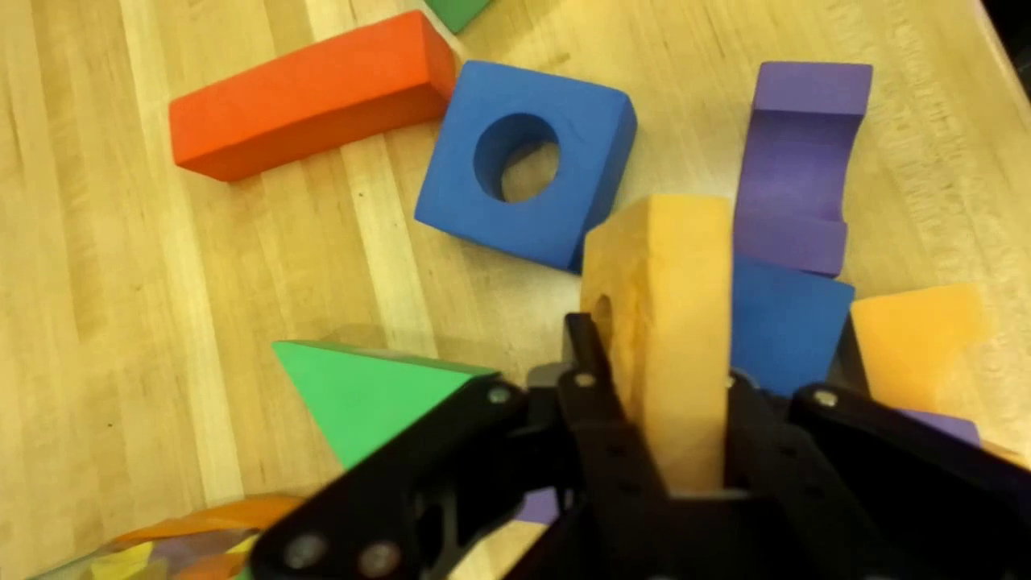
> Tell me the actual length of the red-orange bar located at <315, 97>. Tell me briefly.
157 mm or so.
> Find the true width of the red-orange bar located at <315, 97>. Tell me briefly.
Close to 51 mm.
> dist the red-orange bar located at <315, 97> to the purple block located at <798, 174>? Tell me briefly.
Best guess: 218 mm.
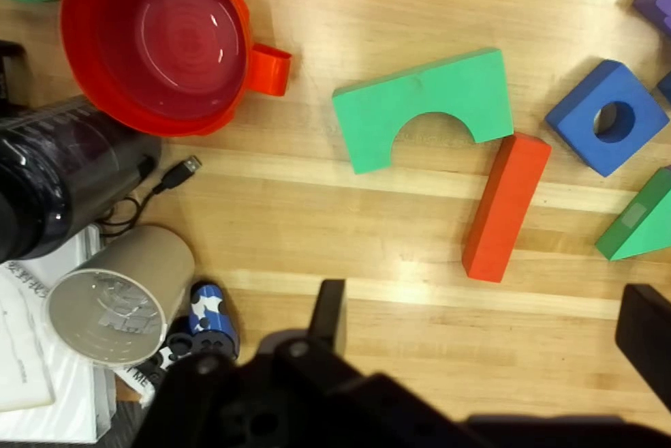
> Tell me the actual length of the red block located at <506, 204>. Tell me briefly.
151 mm or so.
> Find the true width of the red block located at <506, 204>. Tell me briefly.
Close to 47 mm.
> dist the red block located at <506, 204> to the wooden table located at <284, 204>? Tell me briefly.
Best guess: 221 mm.
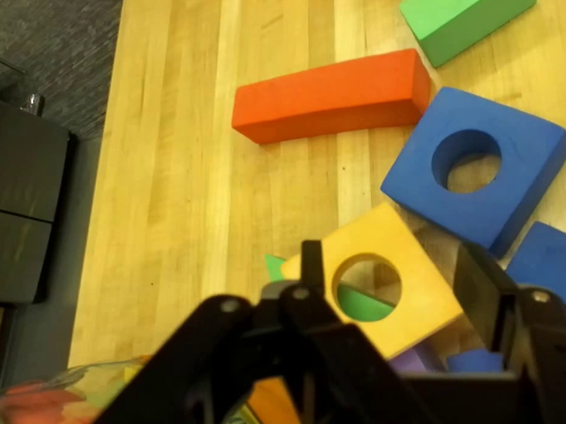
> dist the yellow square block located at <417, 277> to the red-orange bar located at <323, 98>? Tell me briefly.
Best guess: 152 mm.
